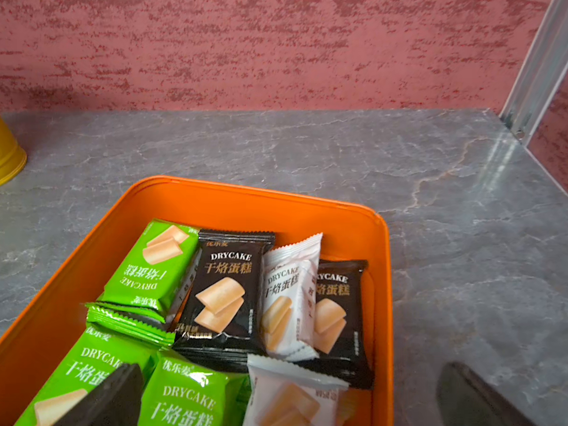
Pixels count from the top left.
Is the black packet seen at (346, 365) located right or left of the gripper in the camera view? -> Right.
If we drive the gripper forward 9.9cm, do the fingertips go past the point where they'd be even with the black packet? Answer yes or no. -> Yes.
